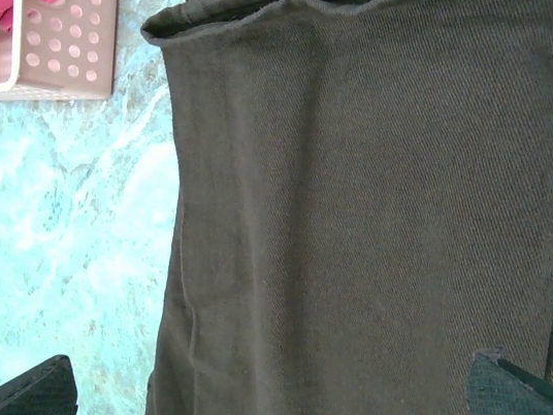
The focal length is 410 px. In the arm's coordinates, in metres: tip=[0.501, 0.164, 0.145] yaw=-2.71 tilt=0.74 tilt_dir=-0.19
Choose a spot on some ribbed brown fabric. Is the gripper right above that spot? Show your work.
Ribbed brown fabric: pixel (381, 138)
Spot straight below the gripper: (430, 283)
Offset right in the picture ~ -0.021 m
Offset up in the picture ~ 0.072 m
Picture right, in the arm's axes = (cos(yaw), sin(yaw)) = (cos(-2.71), sin(-2.71)) = (-0.908, -0.418)
Picture up, in the arm's axes = (-sin(yaw), cos(yaw)) = (0.418, -0.908)
Move = offset right * picture right + offset up * picture up = -0.021 * (-0.908, -0.418) + 0.072 * (0.418, -0.908) = (0.049, -0.057) m
New position = tip + move = (0.501, 0.164) + (0.049, -0.057) = (0.550, 0.107) m
Length of the move = sqrt(0.049**2 + (-0.057)**2) = 0.075 m
Lined up (within 0.02 m)? 0.075 >= 0.02, so no
